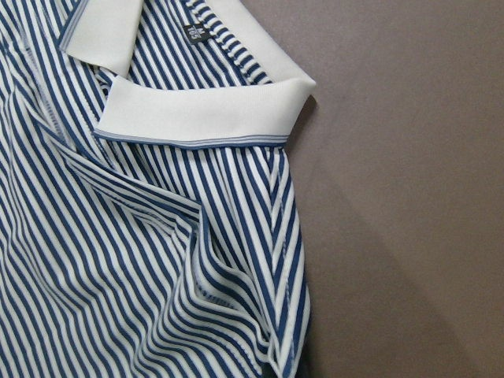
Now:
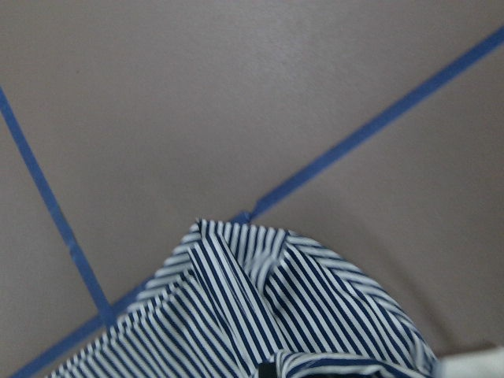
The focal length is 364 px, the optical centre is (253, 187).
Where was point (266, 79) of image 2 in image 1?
out of view
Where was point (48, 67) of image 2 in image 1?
out of view
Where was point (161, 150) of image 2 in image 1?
out of view
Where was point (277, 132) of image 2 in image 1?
out of view
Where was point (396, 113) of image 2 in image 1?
out of view
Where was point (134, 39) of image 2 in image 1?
out of view
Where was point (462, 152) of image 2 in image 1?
out of view
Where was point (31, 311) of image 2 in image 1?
out of view
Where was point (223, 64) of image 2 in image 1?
out of view
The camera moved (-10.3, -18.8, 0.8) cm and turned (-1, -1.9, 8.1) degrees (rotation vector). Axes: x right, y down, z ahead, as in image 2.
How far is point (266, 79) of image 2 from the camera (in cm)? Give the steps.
Match in image 1: out of view, so can't triangulate
Depth ≈ 27.5 cm
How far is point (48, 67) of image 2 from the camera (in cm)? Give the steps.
Match in image 1: out of view, so can't triangulate
Depth ≈ 31.8 cm
